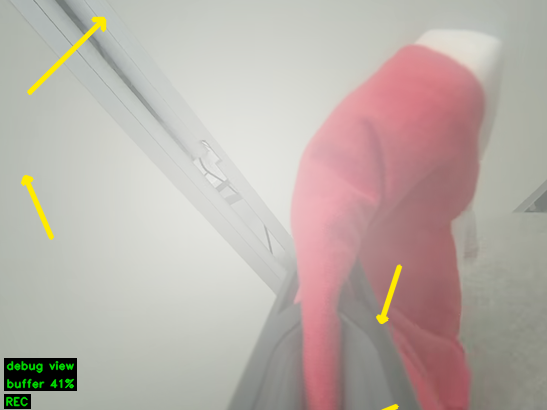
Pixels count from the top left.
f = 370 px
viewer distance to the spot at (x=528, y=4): 503 millimetres
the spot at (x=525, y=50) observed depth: 521 millimetres
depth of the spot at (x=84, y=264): 450 millimetres
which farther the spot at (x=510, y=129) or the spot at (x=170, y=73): the spot at (x=510, y=129)
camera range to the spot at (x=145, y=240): 462 millimetres
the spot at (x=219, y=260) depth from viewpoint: 490 millimetres
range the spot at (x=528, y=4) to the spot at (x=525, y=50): 64 millimetres
